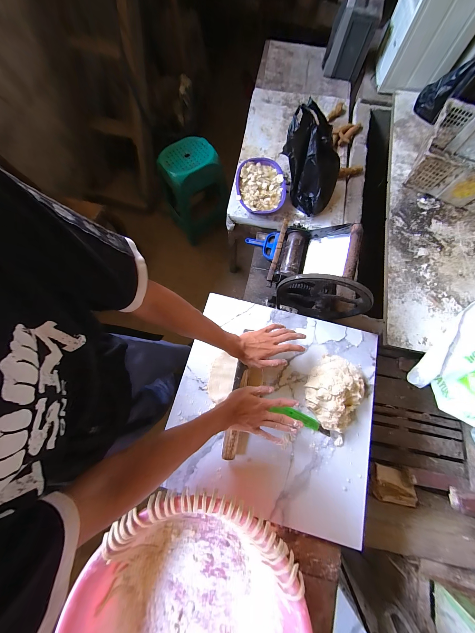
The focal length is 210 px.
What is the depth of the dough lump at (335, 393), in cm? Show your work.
Edges: (356, 366), (322, 428)
Actual size ~ 17.3 cm
Apparent size = sqrt((356 - 322)**2 + (428 - 366)**2) = 71 px
Distance = focal length * actual size / apparent size = 210 * 17.3 / 71 = 51.2 cm
